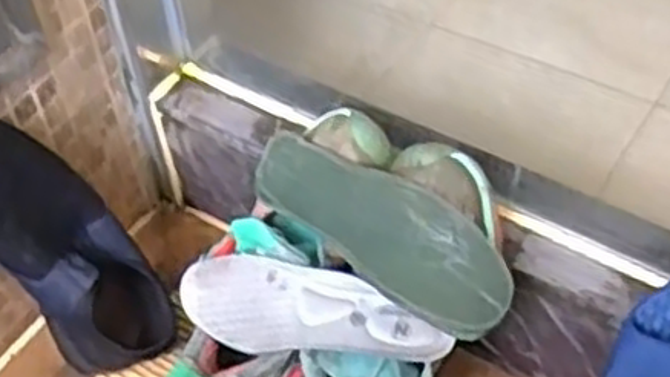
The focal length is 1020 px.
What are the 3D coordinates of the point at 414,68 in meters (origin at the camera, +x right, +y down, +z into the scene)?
(0.095, -0.143, 1.209)

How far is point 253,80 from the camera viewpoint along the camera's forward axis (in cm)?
99.1

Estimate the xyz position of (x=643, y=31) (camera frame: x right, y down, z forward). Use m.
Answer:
(0.389, -0.199, 1.288)

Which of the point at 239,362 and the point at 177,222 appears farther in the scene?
the point at 177,222

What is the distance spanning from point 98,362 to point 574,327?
418mm

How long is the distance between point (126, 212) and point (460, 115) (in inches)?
15.23

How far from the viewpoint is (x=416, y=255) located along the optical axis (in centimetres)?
79.9

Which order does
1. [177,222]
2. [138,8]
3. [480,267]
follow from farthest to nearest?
[177,222]
[138,8]
[480,267]

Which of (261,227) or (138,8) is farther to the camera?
(138,8)

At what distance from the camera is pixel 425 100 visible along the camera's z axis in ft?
3.85

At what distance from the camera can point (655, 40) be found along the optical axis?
1.27 m

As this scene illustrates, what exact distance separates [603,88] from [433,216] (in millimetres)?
494

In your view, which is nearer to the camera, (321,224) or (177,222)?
(321,224)

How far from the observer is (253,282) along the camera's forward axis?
83.9 centimetres

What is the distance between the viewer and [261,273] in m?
0.84

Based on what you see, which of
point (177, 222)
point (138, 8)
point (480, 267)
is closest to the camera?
point (480, 267)

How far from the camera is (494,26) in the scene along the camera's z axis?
4.269 feet

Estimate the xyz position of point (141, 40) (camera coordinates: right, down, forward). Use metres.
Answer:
(-0.187, -0.143, 0.982)

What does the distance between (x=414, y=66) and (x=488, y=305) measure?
1.612 ft

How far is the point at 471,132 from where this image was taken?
1141mm

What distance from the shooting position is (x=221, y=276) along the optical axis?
853 mm

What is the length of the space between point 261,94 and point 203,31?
11.1cm

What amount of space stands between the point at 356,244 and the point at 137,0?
1.079ft
